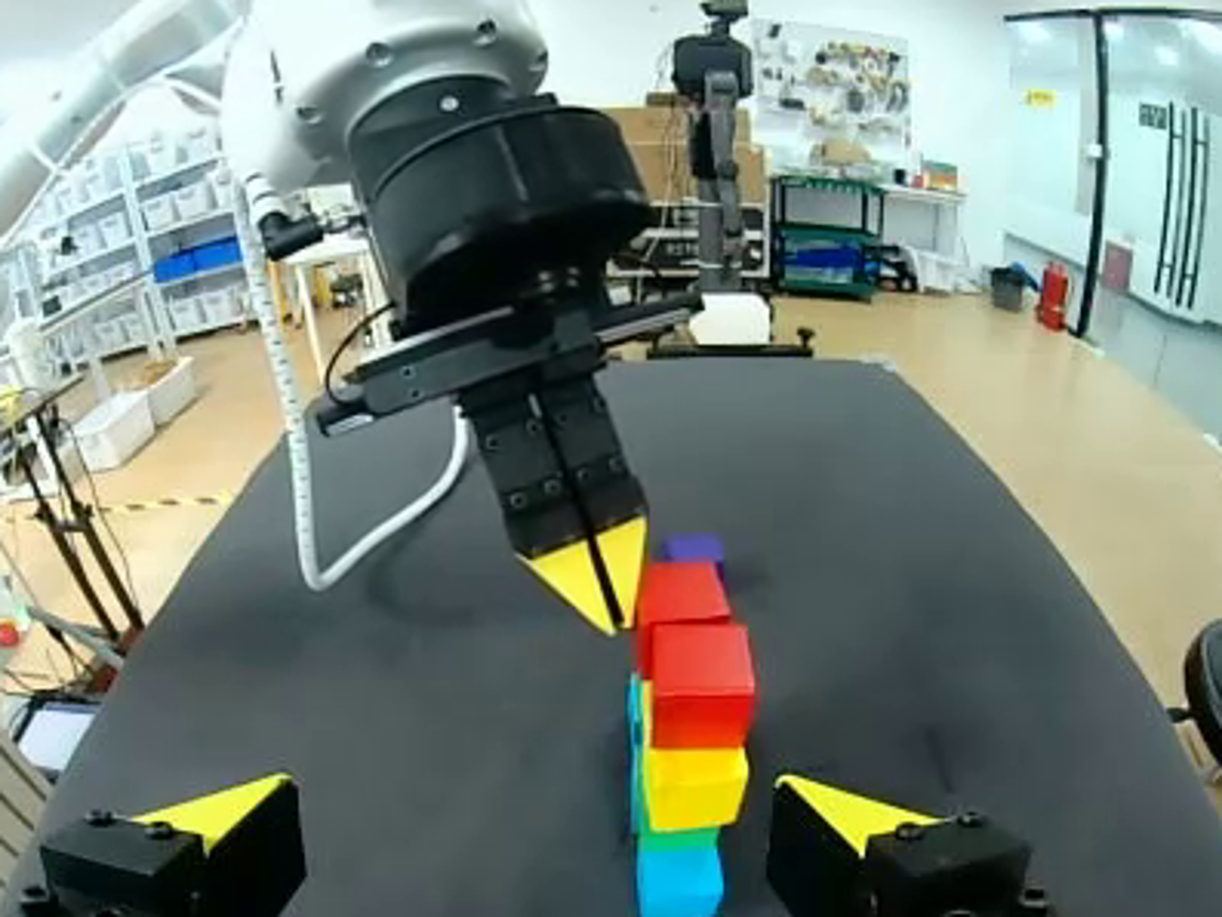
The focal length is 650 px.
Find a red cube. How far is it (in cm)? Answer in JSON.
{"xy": [700, 681], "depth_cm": 19.0}
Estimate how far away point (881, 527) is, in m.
0.434
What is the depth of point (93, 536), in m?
1.269
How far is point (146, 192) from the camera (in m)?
3.553
